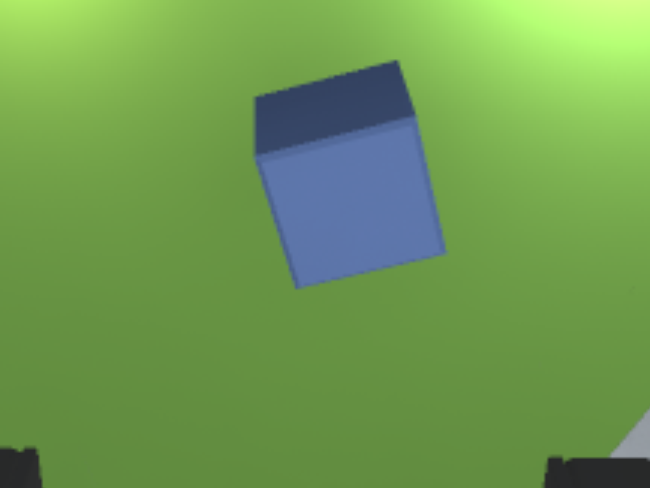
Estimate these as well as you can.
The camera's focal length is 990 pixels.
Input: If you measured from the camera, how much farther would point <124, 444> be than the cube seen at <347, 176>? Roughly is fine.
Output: Estimated 3 inches.
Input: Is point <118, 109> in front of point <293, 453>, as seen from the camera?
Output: Yep.
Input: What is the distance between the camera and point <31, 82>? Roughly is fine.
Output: I'd say 8 inches.
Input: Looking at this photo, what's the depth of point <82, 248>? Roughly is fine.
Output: The camera is 9 inches from point <82, 248>.
